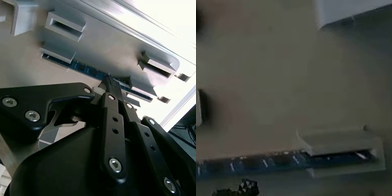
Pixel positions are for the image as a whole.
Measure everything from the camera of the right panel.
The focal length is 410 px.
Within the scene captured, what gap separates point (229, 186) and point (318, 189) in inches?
1.88

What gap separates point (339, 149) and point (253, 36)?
0.071 m

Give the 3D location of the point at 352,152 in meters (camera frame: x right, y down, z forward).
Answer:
(0.027, 0.026, 0.209)

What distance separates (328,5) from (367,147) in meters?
0.071

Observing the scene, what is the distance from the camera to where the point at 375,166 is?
0.208 meters

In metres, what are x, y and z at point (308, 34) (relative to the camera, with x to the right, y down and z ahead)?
(0.008, -0.034, 0.220)

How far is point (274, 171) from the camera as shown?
20.2 centimetres

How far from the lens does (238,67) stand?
213mm

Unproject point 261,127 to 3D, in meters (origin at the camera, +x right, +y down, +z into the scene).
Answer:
(-0.017, 0.015, 0.219)

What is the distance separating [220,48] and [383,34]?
0.290ft

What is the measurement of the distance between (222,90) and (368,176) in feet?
0.299

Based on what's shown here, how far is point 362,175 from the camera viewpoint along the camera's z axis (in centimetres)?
23.4

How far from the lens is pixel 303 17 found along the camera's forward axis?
0.219 metres

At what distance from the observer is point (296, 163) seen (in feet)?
0.666

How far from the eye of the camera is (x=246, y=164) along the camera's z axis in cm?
20.5

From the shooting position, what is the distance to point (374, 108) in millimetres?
232

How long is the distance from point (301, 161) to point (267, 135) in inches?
1.01

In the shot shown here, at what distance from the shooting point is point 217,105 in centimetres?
21.2
